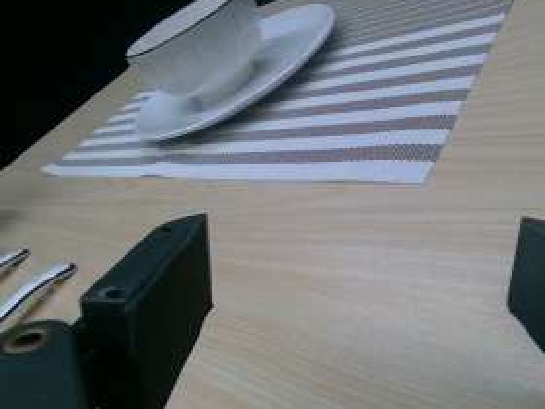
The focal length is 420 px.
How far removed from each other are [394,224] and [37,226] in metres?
0.328

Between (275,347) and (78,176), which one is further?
(78,176)

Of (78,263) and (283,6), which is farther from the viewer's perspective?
(283,6)

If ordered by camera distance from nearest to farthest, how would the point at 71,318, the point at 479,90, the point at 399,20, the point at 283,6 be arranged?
the point at 479,90 → the point at 71,318 → the point at 399,20 → the point at 283,6

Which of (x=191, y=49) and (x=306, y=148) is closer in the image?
(x=306, y=148)

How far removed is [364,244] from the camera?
169 mm

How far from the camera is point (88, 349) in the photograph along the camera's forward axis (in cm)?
6.8

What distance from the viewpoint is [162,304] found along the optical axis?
0.076 m

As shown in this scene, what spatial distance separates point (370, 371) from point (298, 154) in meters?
0.143

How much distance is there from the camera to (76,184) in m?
0.415

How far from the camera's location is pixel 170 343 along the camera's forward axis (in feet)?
0.260

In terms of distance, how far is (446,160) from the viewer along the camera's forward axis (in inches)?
7.02

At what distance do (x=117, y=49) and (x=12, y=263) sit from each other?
549mm

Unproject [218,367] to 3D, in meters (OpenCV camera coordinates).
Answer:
(-0.020, 0.062, 0.164)

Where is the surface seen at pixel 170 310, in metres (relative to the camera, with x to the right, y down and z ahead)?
(-0.018, 0.019, 0.079)

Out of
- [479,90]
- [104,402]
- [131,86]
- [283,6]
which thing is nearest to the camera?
[104,402]

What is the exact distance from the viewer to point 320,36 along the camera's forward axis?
0.322 meters

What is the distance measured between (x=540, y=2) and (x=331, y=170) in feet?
0.531

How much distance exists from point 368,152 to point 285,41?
22.2 cm

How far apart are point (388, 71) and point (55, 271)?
24.5 centimetres

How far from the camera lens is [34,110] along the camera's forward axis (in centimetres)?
72.8

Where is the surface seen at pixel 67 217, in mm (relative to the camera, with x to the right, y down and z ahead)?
(-165, 10, 363)

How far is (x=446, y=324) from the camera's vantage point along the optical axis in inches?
4.98
